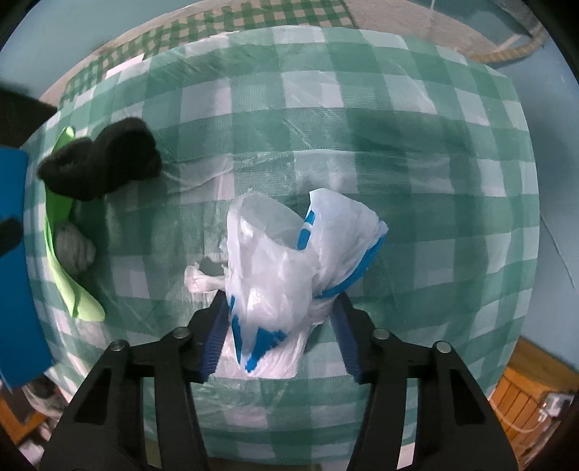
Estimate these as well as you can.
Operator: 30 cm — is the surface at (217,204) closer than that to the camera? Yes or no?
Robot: Yes
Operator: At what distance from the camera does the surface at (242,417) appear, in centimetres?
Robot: 13 cm
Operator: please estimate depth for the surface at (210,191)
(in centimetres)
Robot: 12 cm
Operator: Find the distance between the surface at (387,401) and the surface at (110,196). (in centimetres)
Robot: 19 cm
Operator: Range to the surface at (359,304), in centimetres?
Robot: 12 cm
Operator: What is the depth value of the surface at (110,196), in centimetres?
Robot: 13 cm
